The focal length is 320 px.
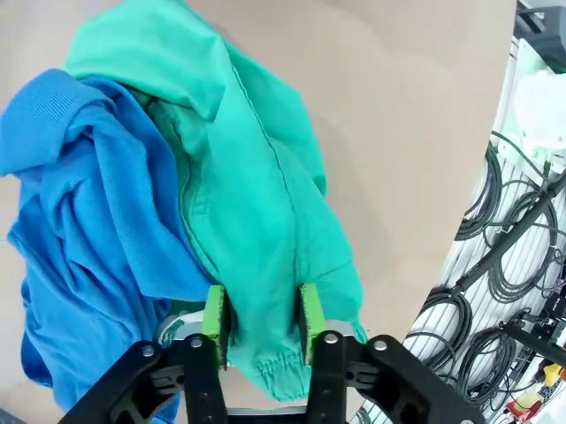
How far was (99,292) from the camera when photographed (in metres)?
0.157

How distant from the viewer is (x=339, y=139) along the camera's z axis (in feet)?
0.834

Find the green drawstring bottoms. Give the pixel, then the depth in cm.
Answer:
(266, 203), 14.0 cm

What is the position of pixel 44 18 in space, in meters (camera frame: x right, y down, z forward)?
(-0.206, -0.168, 0.183)

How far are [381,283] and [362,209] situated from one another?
77 millimetres

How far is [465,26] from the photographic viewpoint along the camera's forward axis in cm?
25.2

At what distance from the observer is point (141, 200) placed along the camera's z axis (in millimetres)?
152

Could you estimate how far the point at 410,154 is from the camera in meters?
0.269

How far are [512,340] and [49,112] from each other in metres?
0.825

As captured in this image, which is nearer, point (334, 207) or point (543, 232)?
point (334, 207)

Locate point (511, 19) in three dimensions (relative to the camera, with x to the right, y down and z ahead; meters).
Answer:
(0.274, -0.231, 0.260)

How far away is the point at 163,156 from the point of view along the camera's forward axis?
16.2cm

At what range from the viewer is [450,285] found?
1.593ft

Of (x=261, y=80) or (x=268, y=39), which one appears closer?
(x=261, y=80)

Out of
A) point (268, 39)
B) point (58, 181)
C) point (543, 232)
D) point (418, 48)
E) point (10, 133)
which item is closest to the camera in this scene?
point (10, 133)

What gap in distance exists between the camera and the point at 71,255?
5.82 inches

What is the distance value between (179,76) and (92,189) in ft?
0.255

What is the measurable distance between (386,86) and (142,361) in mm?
262
